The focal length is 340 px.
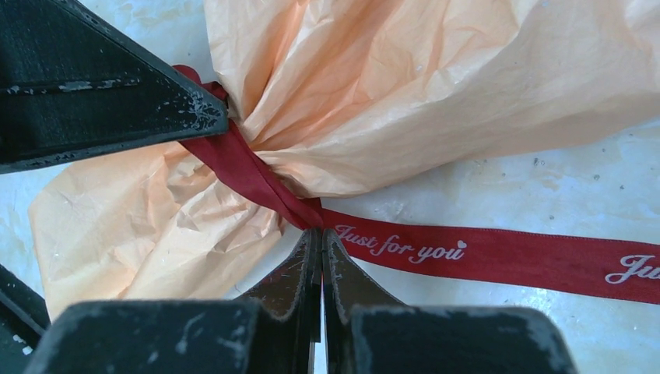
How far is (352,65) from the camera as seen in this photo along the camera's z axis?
0.143 meters

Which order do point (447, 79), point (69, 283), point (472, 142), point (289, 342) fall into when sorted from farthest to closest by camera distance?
point (69, 283), point (472, 142), point (447, 79), point (289, 342)

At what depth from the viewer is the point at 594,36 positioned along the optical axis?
10.8 cm

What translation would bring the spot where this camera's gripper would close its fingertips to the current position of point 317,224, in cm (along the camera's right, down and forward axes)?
(-0.2, -0.5, 0.5)

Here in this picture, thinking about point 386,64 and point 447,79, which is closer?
point 447,79

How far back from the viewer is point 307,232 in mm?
134

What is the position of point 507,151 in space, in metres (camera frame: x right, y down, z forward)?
(0.082, -0.017, 0.155)

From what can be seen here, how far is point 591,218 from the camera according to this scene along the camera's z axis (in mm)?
149

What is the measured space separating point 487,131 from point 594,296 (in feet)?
0.297

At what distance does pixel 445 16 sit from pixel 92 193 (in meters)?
0.201

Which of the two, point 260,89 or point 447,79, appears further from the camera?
point 260,89

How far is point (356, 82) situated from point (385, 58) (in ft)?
0.054

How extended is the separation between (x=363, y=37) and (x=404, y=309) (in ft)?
0.418

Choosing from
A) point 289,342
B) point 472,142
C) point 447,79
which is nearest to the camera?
point 289,342

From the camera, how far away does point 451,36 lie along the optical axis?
11.7cm

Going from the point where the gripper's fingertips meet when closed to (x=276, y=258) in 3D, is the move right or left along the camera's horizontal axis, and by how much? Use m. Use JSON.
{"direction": "left", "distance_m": 0.028}

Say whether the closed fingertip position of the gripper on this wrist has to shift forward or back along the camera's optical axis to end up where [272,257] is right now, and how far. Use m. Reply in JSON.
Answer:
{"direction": "forward", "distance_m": 0.052}

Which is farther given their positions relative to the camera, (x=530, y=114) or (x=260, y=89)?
(x=260, y=89)

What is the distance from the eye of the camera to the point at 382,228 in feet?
0.593

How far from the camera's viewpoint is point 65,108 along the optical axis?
115mm

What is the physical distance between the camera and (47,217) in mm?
192

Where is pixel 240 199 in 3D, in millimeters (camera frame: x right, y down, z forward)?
(-42, 5, 158)

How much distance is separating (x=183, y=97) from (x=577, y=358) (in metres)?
0.201

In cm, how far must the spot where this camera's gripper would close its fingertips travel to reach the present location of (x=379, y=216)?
4.6

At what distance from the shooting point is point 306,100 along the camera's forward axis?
14.8cm

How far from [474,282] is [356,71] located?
0.115 meters

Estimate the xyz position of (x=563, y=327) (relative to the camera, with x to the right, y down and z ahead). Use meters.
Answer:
(0.105, 0.062, 0.150)
